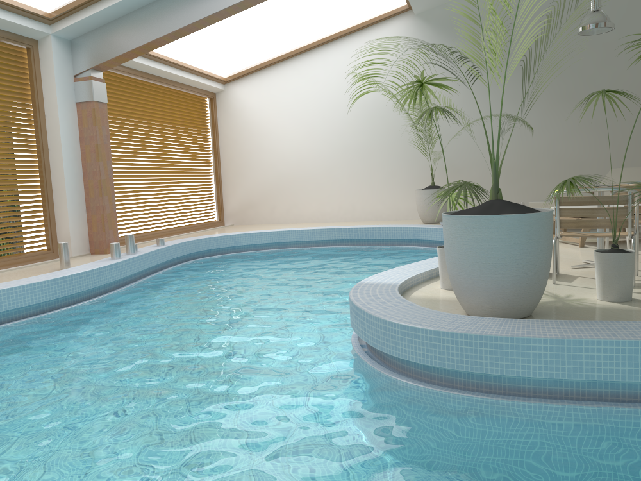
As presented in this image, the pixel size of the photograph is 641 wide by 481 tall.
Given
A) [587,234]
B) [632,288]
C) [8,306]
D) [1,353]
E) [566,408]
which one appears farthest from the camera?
[8,306]

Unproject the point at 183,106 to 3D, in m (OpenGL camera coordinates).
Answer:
(-2.91, 2.83, -12.02)

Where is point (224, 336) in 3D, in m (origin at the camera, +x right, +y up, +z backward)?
(-0.74, -0.74, -4.37)

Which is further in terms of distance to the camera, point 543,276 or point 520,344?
point 543,276

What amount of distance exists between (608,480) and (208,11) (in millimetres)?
7065

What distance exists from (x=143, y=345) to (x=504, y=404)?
263cm

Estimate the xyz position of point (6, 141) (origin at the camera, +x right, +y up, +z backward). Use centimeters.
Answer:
(-419, 132, -757)

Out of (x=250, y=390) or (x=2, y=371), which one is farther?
(x=2, y=371)

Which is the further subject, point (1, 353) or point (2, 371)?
point (1, 353)

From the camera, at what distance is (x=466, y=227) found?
3.32 m

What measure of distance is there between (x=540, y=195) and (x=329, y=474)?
10.1 meters

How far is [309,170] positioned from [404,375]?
31.0 feet

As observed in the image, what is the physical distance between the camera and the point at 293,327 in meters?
4.53

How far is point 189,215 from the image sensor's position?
12077 mm

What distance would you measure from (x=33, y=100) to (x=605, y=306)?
7412mm

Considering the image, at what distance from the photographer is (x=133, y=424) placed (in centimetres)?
279

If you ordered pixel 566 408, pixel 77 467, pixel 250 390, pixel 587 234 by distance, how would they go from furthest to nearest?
pixel 587 234, pixel 250 390, pixel 566 408, pixel 77 467

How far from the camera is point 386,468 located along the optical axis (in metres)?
2.25

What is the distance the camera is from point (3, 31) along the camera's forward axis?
7.21 metres

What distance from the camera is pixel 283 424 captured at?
8.90 feet

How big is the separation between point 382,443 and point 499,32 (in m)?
2.30

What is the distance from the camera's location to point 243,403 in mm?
3003

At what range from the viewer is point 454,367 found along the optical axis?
2.96m
